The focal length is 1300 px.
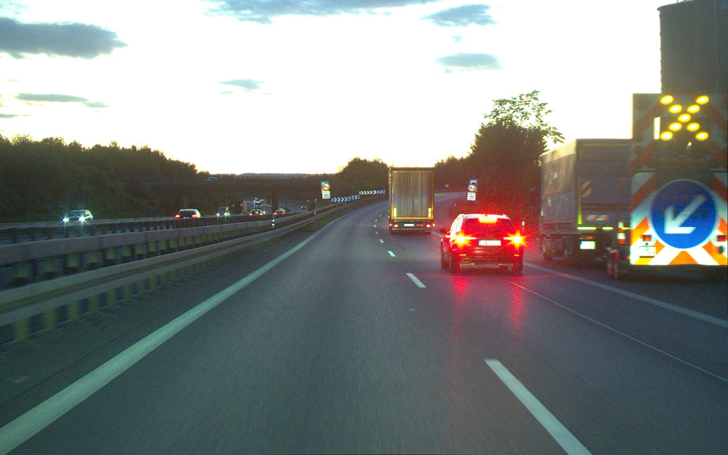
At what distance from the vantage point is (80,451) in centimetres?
811

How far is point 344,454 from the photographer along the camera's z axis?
819cm

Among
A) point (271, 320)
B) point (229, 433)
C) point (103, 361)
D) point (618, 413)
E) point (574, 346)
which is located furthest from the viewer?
point (271, 320)

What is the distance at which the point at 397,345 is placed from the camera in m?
14.6

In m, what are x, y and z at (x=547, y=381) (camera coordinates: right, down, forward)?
(1.67, 1.41, 11.65)

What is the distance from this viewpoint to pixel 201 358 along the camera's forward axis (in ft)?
43.3

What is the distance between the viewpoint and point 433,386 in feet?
37.1

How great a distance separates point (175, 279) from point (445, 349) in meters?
11.6

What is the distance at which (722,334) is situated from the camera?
16.2m

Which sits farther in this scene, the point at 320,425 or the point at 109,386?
the point at 109,386

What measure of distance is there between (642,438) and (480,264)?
70.3ft

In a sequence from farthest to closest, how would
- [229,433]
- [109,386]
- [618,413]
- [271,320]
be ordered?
[271,320]
[109,386]
[618,413]
[229,433]

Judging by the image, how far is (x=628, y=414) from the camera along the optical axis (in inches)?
386

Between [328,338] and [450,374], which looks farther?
[328,338]

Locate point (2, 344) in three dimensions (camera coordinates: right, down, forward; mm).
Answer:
(-3556, 1198, 12879)

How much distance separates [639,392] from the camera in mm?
10994

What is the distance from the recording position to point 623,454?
8.13 metres

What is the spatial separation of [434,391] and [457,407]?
0.97 metres

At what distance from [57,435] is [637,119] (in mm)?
20395

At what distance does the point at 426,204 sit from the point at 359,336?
60.5 metres

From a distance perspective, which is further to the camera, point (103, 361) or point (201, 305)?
point (201, 305)

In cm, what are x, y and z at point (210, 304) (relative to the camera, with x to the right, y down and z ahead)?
(-235, 126, 2021)

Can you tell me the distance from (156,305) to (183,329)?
12.8 ft
